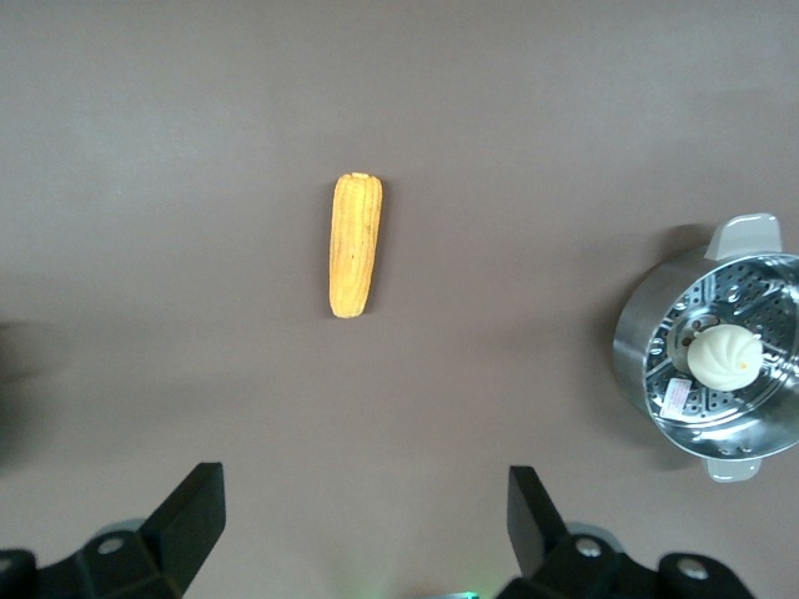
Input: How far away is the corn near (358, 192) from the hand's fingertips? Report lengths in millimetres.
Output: 370
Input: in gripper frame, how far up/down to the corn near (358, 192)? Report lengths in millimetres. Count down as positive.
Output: -131
